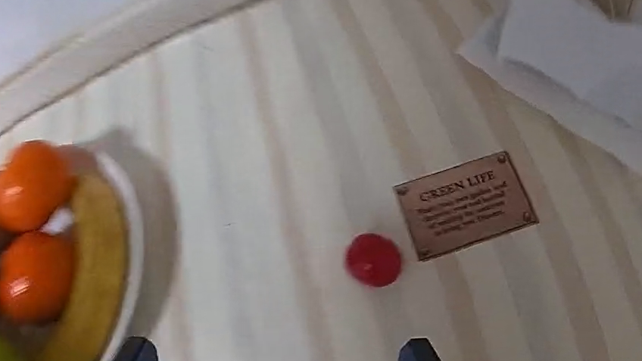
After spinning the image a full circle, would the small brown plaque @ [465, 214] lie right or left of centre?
right

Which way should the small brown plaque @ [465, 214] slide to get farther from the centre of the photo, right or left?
right

